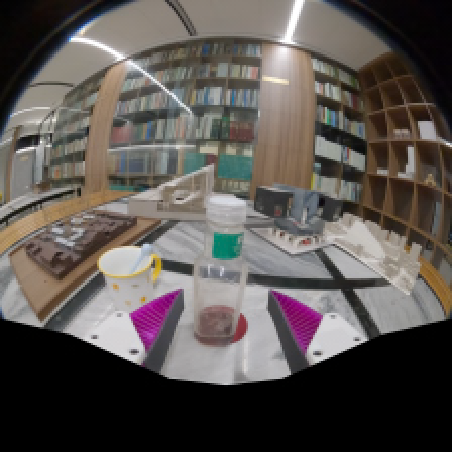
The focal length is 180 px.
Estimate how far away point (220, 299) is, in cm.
17.6
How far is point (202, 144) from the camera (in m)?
2.060
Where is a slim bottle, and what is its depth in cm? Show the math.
Location: (220, 273)
Opposite edges: (194, 270), (247, 270)
Size in the image = 247 - 194 = 53 px
Actual size ≈ 5.4 cm
Distance = focal length * actual size / size in the image = 180 * 5.4 / 53 = 18.3 cm
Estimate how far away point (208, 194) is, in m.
0.796
